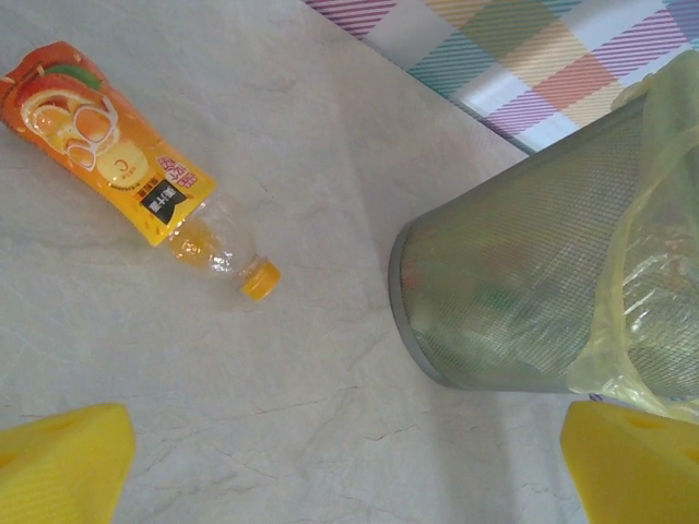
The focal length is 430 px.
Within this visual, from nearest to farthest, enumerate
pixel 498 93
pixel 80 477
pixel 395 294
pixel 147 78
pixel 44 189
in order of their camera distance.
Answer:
pixel 80 477, pixel 44 189, pixel 147 78, pixel 395 294, pixel 498 93

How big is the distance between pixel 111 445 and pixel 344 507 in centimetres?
32.2

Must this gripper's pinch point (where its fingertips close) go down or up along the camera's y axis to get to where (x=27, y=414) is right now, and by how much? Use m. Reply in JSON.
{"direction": "down", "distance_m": 0.052}

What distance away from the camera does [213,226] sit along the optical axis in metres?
0.294

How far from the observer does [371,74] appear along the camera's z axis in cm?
53.7

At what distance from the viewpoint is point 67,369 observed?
26.3 centimetres

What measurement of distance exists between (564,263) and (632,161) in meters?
0.080

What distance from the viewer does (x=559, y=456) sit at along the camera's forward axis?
578 mm

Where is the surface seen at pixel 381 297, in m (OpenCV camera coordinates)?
(0.040, 0.035, 0.446)

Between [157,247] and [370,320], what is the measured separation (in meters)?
0.211

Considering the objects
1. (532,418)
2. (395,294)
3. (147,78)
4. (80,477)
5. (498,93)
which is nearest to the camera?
(80,477)

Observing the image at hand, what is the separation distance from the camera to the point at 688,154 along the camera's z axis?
242 mm

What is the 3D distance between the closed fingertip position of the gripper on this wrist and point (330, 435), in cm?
29.5

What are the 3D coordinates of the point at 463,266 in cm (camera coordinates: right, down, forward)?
(11.0, 0.3, 39.2)

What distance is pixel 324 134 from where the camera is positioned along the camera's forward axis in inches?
17.99

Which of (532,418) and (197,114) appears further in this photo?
(532,418)

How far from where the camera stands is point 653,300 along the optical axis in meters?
0.263

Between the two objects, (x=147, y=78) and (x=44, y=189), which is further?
(x=147, y=78)

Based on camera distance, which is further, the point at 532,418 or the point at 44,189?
the point at 532,418

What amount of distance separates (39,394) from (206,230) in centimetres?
13.8

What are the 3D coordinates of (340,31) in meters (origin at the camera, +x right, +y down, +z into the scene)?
(-0.004, -0.284, 0.521)

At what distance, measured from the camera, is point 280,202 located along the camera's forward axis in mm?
397

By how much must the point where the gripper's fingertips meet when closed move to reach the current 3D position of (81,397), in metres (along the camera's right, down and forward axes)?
(-0.163, 0.048, 0.171)

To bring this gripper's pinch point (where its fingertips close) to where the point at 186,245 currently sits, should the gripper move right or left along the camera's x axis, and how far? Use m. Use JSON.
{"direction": "left", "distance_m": 0.107}

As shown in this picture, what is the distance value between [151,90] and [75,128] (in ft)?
0.366

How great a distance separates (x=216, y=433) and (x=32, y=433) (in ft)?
0.832

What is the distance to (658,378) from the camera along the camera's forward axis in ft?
0.948
